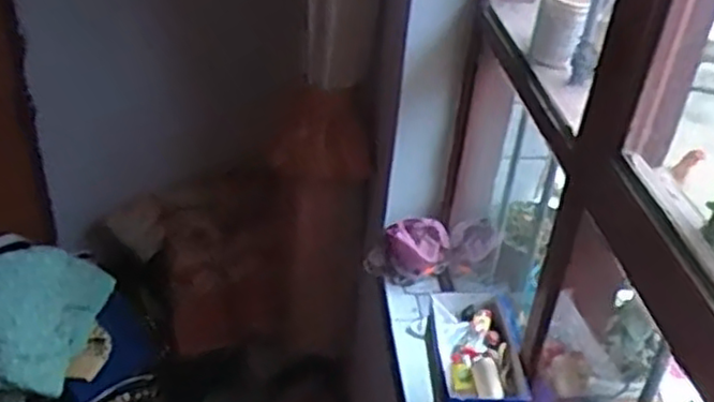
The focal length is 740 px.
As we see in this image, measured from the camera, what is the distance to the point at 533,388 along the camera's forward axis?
0.871 meters

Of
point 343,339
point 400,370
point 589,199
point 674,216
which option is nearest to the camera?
point 674,216

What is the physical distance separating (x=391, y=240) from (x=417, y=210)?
0.086 metres

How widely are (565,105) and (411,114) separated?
0.392m

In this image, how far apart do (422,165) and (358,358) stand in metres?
0.558

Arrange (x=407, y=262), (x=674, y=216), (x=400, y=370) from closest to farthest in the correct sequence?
(x=674, y=216) < (x=400, y=370) < (x=407, y=262)

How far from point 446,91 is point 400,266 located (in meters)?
0.312

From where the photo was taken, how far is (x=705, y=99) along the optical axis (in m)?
0.693

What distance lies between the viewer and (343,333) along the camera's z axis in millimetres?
1670

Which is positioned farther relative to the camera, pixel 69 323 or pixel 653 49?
pixel 69 323

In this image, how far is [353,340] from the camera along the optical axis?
1.655 metres

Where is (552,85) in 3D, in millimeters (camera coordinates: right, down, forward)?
(230, -136, 870)

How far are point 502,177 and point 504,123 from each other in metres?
0.096

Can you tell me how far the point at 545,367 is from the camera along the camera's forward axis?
2.970 ft

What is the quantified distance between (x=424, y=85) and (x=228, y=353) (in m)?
0.847

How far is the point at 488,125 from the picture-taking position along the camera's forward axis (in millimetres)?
1172

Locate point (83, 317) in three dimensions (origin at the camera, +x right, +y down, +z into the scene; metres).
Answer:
(-0.567, 0.242, 1.530)

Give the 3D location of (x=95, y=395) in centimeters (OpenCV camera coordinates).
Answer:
(-53.1, 39.5, 150.6)

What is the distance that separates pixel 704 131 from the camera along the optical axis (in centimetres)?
71.0

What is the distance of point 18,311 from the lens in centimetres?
146.9

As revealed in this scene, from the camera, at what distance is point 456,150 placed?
121.4 centimetres

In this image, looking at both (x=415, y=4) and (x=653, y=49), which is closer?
(x=653, y=49)

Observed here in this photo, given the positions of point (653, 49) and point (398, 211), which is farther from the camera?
point (398, 211)
